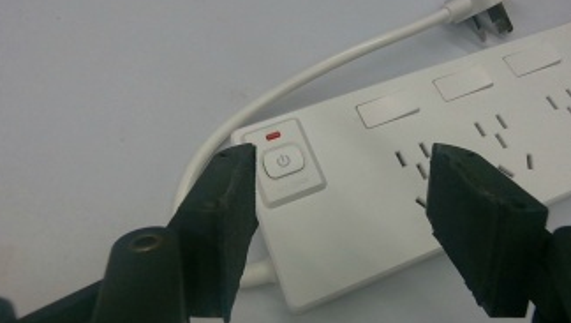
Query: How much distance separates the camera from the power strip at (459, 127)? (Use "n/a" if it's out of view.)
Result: Depth: 17.9cm.
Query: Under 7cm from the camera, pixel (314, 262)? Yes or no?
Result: No.
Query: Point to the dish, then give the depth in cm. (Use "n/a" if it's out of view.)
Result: n/a
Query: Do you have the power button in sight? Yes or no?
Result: Yes.
